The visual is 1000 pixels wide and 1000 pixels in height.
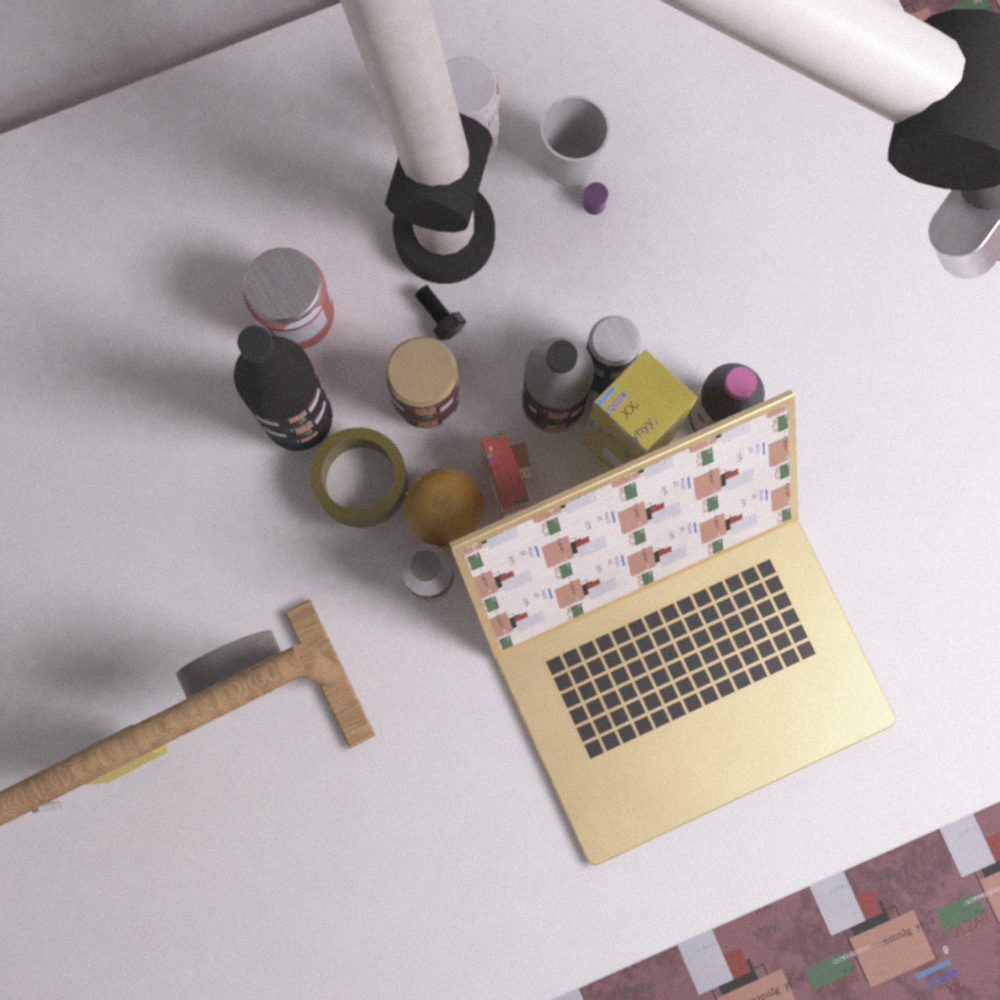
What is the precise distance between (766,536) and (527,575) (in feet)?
0.938

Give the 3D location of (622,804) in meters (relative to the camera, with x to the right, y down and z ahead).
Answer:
(0.127, 0.315, 1.517)

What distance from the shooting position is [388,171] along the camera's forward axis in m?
1.642

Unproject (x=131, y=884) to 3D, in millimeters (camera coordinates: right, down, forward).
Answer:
(-380, 397, 1512)

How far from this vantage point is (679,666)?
1540 mm

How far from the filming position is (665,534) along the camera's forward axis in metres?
1.486

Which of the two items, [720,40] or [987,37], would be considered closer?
[987,37]

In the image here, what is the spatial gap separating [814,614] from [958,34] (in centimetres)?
71.2

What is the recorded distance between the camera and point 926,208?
1639 mm

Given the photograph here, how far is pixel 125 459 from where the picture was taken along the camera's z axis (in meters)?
1.586

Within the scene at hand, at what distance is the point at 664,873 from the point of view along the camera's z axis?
1.517m

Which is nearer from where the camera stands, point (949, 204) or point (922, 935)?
point (949, 204)

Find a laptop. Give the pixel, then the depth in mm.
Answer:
(672, 632), 1546 mm

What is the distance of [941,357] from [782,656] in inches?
14.90

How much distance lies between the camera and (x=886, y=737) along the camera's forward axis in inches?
60.71

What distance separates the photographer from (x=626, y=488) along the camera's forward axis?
139.8 cm

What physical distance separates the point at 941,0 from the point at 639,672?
1.389 metres

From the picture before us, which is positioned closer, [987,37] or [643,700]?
[987,37]

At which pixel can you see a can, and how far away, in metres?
(423, 382), 1.489 metres
